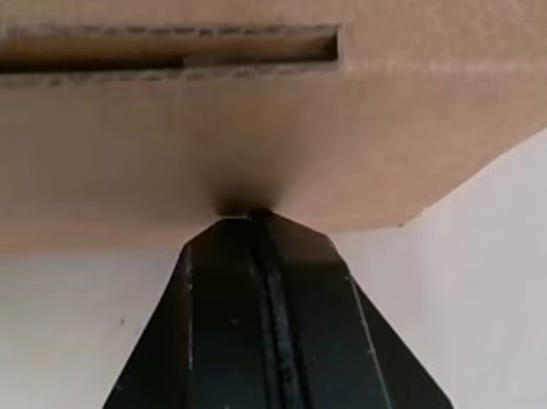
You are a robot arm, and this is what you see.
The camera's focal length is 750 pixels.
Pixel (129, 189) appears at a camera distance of 8.2 cm.
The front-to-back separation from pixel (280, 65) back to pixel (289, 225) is 2.4 cm.
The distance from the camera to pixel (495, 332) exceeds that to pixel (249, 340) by 6.6 cm.
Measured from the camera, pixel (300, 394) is 6.2 cm away.
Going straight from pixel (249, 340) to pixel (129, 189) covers 2.4 cm.
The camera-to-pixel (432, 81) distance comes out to 6.7 cm.
